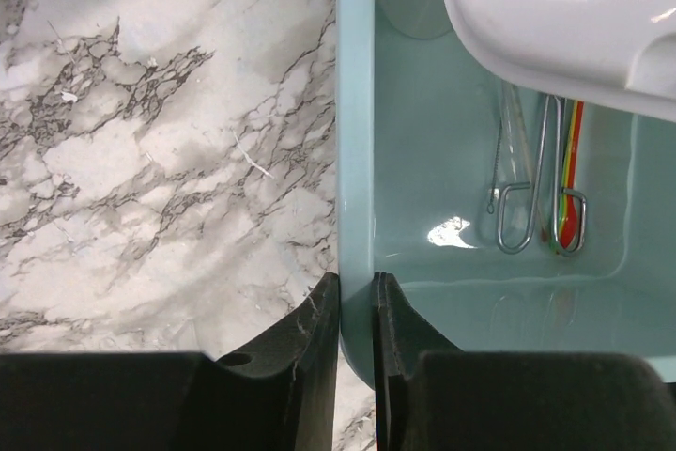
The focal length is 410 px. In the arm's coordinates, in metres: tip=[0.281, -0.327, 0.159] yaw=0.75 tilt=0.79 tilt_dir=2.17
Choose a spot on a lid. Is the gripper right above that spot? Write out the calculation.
Lid: pixel (668, 60)
Going straight down, the gripper lands at: (360, 281)
Offset right in the picture: about 0.066 m
Offset up in the picture: about 0.064 m
Picture right, in the arm's axes = (cos(yaw), sin(yaw)) = (cos(0.75), sin(0.75)) = (0.732, 0.682)
Picture up, in the arm's axes = (-sin(yaw), cos(yaw)) = (-0.682, 0.732)
Move = offset right * picture right + offset up * picture up = 0.066 * (0.732, 0.682) + 0.064 * (-0.682, 0.732) = (0.005, 0.092) m
New position = tip + move = (0.281, -0.327) + (0.005, 0.092) = (0.286, -0.235) m
Length of the move = sqrt(0.005^2 + 0.092^2) = 0.092 m
Lined up (within 0.02 m)? 0.092 >= 0.02, so no
